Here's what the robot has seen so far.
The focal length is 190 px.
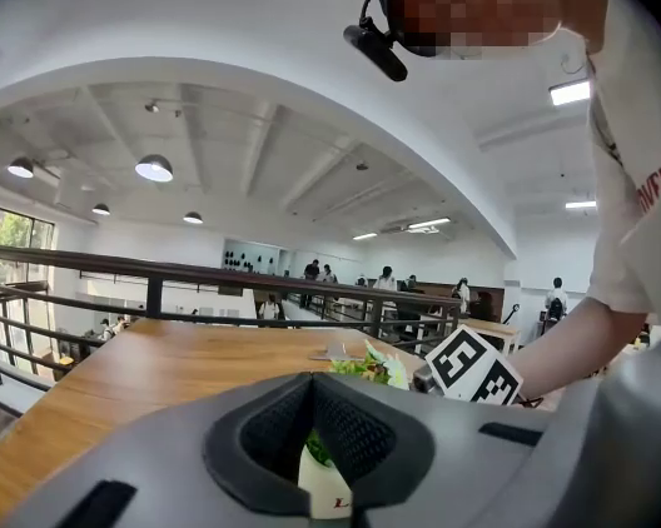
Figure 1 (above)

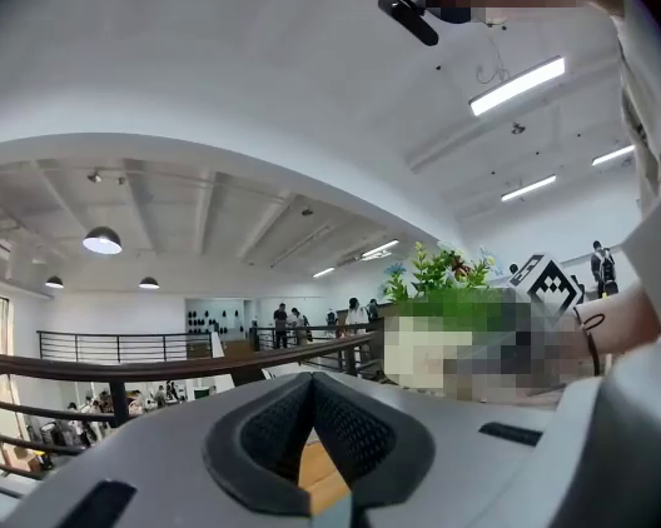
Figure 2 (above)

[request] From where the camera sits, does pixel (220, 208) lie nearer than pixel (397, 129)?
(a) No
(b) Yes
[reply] a
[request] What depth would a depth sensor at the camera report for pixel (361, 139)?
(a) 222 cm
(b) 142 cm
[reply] a
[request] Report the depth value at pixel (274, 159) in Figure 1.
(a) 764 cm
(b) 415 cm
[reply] b
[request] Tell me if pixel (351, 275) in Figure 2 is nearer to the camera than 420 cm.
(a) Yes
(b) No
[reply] b
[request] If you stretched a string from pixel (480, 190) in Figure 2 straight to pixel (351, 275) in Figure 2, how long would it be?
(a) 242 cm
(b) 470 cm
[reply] b
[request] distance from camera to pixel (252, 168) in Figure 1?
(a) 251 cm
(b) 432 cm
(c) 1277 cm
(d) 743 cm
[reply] b
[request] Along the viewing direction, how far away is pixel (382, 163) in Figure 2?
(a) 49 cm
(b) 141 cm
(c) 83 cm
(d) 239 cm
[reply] d
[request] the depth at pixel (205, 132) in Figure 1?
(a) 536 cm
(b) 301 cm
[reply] b
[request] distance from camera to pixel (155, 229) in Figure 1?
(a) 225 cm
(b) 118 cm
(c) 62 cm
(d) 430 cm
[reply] d
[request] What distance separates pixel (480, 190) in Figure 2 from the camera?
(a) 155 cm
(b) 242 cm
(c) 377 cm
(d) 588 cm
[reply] c
